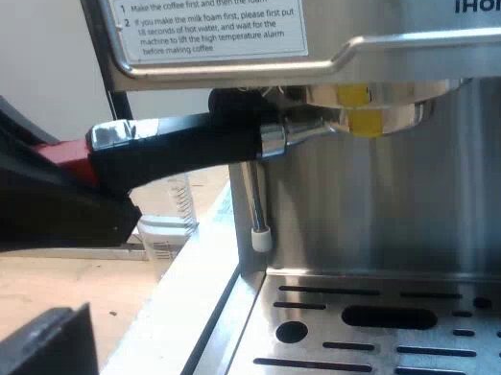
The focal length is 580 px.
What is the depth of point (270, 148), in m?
0.280
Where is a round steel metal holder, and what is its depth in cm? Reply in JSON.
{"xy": [380, 115], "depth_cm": 26.2}
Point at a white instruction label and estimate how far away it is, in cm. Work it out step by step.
Location: (211, 23)
Edge pixels: (111, 32), (303, 18)
Span in the image = √((303 − 111)² + (32 − 18)²) = 193 px
Real span ≈ 7.3 cm
Depth = focal length × real span ÷ span in the image = 580 × 7.3 ÷ 193 = 21.9 cm
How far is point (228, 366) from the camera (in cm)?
33.2
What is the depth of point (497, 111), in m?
0.323
